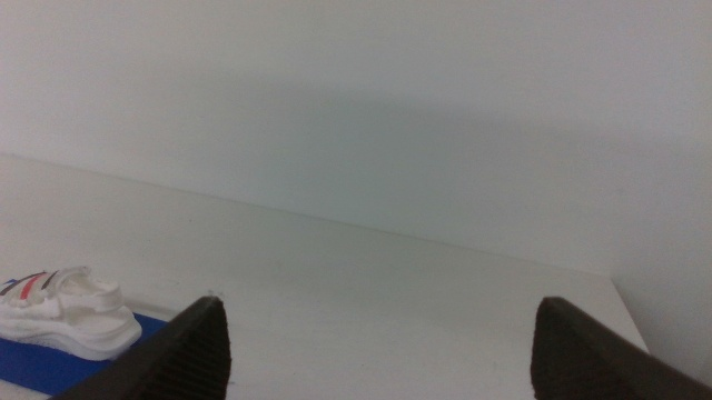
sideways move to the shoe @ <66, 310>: left 8.9 inches
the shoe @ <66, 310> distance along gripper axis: 8.9 inches
